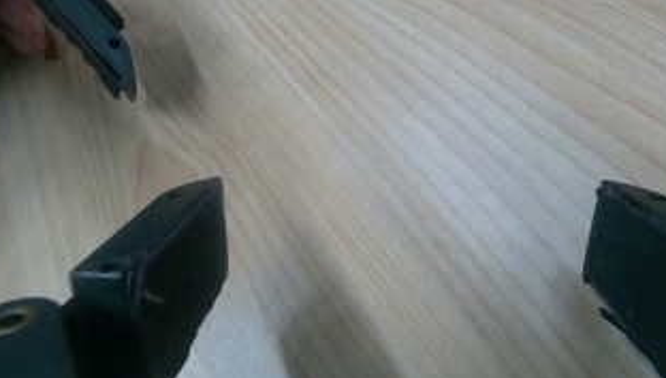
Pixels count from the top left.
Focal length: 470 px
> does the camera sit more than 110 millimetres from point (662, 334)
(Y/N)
N.
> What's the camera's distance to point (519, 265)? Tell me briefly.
The camera is 110 millimetres from point (519, 265).
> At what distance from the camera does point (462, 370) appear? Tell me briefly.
Around 101 millimetres.
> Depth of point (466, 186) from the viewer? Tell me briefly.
I'd estimate 124 millimetres.
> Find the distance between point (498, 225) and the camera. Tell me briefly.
About 117 millimetres.
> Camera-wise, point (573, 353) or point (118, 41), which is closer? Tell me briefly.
Point (573, 353) sits closer.
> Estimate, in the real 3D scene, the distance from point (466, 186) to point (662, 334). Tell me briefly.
My estimate is 61 millimetres.
